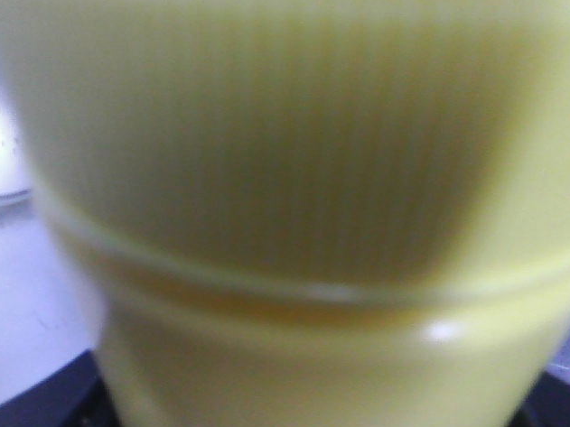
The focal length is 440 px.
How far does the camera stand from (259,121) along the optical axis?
8.9 cm

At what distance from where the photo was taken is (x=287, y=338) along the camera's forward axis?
6.2cm

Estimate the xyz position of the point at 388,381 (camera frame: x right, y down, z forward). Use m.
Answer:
(0.018, 0.029, 0.078)

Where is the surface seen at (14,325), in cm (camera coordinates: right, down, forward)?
(-13.3, 5.5, 22.0)

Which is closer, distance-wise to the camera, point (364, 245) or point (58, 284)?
point (364, 245)

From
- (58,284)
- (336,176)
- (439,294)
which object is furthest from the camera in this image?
(58,284)

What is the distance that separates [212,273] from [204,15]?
53 mm

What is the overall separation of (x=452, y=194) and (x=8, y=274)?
207 millimetres

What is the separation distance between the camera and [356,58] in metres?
0.092

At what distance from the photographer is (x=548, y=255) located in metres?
0.133

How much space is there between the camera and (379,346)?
8.6 centimetres

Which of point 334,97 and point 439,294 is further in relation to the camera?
point 439,294

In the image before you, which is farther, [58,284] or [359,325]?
[58,284]

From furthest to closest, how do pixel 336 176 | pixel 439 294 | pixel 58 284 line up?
1. pixel 58 284
2. pixel 439 294
3. pixel 336 176

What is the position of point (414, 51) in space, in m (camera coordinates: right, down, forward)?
(0.027, -0.035, 0.095)

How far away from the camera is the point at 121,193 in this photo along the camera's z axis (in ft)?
0.336

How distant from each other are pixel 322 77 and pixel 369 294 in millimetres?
45

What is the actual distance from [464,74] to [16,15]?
0.107m

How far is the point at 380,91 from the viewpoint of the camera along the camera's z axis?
9.2 cm

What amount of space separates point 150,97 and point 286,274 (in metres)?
0.047

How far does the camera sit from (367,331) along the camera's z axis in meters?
0.095

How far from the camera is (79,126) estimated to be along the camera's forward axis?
0.107 metres
